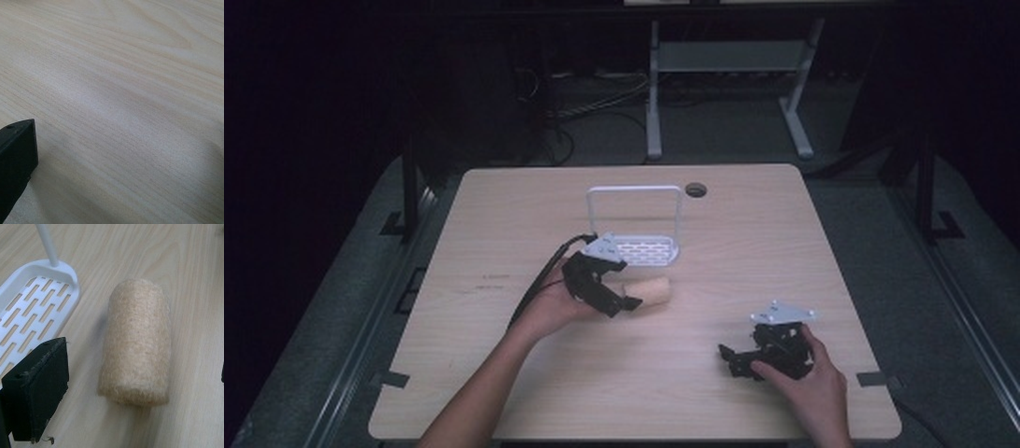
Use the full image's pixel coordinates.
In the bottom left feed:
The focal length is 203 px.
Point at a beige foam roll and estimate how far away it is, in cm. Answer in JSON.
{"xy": [135, 347], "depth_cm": 12.0}
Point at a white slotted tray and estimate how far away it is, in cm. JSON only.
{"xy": [0, 336], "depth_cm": 17.4}
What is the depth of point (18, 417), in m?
0.07
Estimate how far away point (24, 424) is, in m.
0.07
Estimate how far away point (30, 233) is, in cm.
24.8
